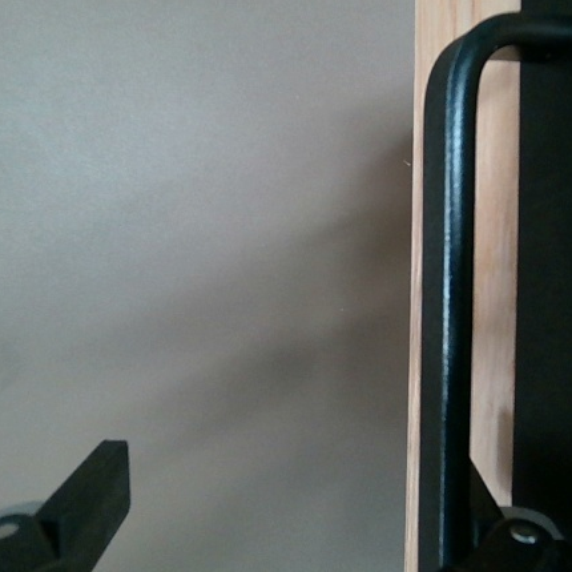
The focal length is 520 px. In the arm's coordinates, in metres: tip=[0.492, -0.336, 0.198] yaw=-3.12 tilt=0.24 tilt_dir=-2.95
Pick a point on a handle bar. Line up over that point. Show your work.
Handle bar: at (450, 266)
Where the gripper would land: (229, 304)
Gap right in the picture ≈ 0.023 m
Gap up in the picture ≈ 0.059 m
Picture right, in the arm's axes = (cos(yaw), sin(yaw)) = (cos(-3.12), sin(-3.12)) = (-1.000, -0.022)
Picture up, in the arm's axes = (-sin(yaw), cos(yaw)) = (0.022, -1.000)
Move = gap right × picture right + gap up × picture up = 0.023 × (-1.000, -0.022) + 0.059 × (0.022, -1.000) = (-0.022, -0.060) m
Target = tip + move = (0.492, -0.336) + (-0.022, -0.060) = (0.470, -0.396) m
Length of the move = √((-0.022)² + (-0.060)²) = 0.064 m
Lined up before the move (within 0.02 m)? 0.064 ≥ 0.02, so no
